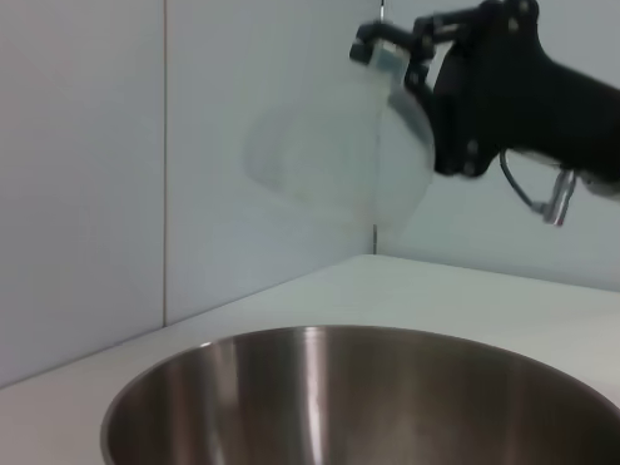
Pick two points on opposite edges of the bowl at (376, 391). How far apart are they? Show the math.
Actual size ≈ 21.4 cm
Edge pixels: (117, 395), (601, 395)
Size in the image = 601 - 117 = 484 px
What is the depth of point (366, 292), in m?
0.84
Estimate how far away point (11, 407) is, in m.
0.53
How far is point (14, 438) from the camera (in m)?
0.49
